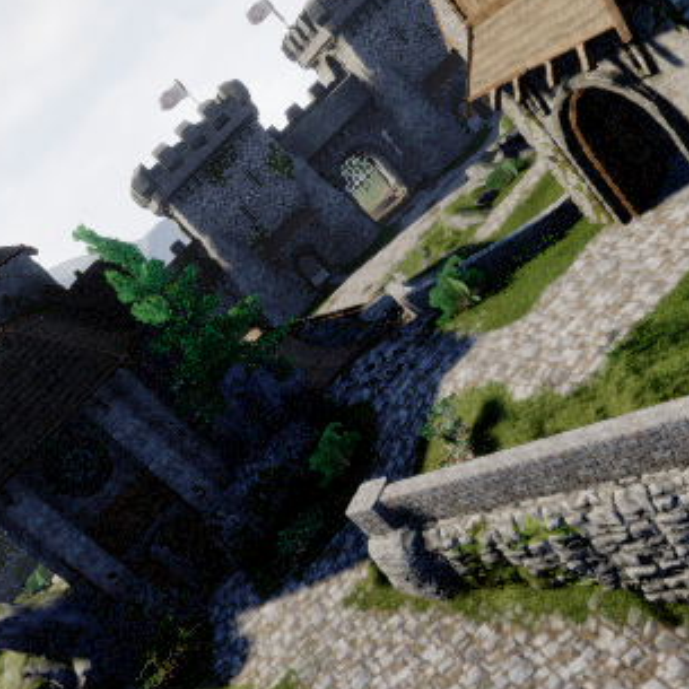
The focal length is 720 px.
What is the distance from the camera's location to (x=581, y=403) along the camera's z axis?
47.9 ft

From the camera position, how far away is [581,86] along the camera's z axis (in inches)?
613

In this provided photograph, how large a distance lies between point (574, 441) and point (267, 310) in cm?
4920

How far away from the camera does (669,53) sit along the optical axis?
13.4 meters

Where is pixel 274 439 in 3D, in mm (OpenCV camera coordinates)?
(-2342, 3196, 23813)

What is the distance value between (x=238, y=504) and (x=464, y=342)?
30.0 ft

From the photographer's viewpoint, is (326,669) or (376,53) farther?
(376,53)

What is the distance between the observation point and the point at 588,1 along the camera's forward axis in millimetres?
13278

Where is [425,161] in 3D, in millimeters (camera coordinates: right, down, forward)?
(7167, -16089, 65471)

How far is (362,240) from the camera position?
6230 centimetres

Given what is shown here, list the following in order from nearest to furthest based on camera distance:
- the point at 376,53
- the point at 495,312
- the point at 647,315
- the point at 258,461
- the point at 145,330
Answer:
the point at 647,315 < the point at 495,312 < the point at 258,461 < the point at 145,330 < the point at 376,53

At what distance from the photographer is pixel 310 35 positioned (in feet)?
207

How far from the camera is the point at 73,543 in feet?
72.5

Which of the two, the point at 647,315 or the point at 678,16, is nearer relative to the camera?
the point at 678,16

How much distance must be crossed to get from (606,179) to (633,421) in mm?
7757

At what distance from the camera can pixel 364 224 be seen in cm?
6254

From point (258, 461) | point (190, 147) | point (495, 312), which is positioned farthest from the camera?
point (190, 147)

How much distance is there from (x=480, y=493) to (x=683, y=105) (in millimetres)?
8542

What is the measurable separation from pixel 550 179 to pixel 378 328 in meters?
10.5

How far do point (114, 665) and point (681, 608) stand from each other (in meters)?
16.3

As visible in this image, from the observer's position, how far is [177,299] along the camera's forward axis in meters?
25.3

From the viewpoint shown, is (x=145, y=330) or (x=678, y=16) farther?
(x=145, y=330)

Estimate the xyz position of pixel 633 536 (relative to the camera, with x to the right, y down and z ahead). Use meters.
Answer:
(5.28, 3.54, 13.14)
